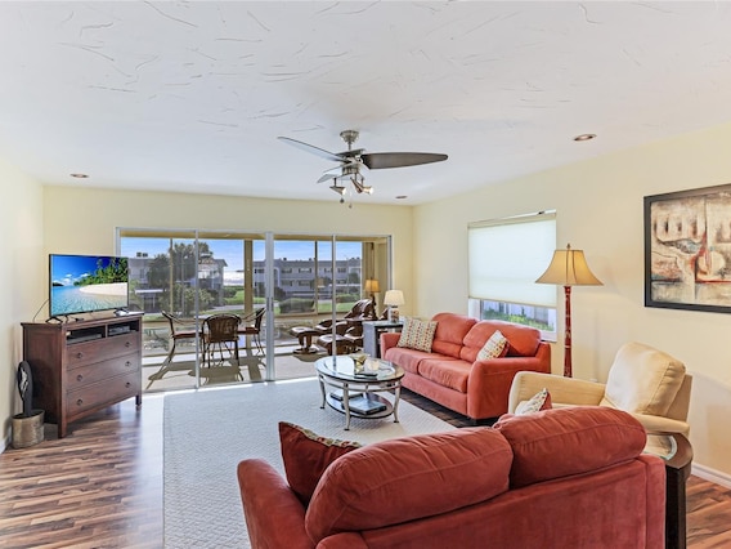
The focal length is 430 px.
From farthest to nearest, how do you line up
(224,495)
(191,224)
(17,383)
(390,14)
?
(191,224) > (17,383) > (224,495) > (390,14)

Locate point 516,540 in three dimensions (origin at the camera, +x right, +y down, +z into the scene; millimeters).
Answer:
(479, 845, 1381)

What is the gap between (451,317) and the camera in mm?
5446

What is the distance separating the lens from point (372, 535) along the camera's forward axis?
46.6 inches

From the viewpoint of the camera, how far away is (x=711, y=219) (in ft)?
10.4

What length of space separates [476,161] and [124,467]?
4.00m

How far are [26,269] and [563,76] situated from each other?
4962 millimetres

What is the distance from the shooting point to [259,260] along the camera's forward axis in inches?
237

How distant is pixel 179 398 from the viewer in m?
5.02

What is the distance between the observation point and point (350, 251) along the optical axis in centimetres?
665

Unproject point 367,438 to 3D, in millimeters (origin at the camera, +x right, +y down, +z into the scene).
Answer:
(13, 1456, 3806)

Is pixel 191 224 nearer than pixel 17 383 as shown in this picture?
No

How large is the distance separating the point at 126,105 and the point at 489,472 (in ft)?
8.94

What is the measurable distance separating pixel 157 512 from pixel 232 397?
2410mm

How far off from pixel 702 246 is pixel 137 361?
17.7 ft

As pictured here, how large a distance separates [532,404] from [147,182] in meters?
4.50

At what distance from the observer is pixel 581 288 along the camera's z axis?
4.20 m

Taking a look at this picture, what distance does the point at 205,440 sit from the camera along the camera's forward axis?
379 centimetres

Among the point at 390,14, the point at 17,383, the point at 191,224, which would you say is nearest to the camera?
the point at 390,14

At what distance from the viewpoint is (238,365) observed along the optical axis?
19.7 ft

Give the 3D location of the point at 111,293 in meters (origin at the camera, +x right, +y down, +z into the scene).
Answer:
(-2.84, 0.21, 4.68)

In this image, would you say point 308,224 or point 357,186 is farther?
point 308,224

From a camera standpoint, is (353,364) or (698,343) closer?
(698,343)
